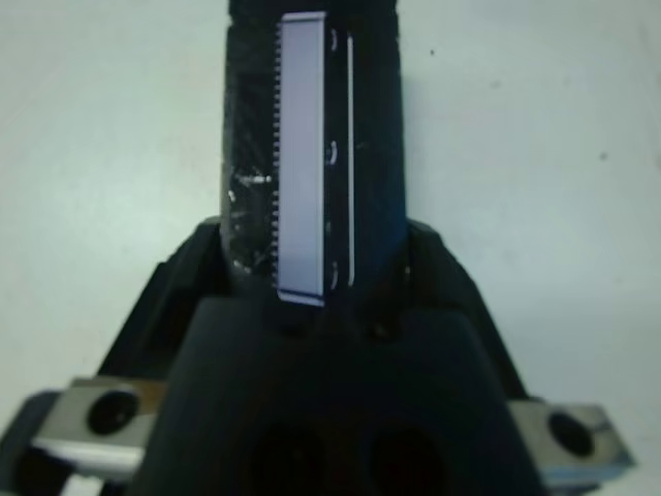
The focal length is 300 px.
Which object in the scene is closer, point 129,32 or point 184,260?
point 184,260

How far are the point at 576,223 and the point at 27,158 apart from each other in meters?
0.213

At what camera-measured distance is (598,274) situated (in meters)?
0.119

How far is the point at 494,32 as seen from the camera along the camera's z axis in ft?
0.427

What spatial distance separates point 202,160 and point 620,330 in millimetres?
174

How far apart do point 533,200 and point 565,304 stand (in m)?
0.042

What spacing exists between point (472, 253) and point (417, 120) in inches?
2.24

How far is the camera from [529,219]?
12.0cm

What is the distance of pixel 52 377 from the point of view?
4.05 inches

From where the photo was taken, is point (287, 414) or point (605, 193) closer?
point (287, 414)

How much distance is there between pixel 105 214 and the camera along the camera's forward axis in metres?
0.110

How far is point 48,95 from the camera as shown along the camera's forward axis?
0.372 feet

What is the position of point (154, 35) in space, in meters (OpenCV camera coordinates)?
(-0.062, -0.085, 0.119)

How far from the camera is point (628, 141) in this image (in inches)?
5.04

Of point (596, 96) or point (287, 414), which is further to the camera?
point (596, 96)

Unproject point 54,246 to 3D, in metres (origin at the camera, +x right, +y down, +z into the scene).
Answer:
(-0.092, -0.001, 0.108)

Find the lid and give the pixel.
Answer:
[310,155]

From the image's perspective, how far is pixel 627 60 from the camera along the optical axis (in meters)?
0.134
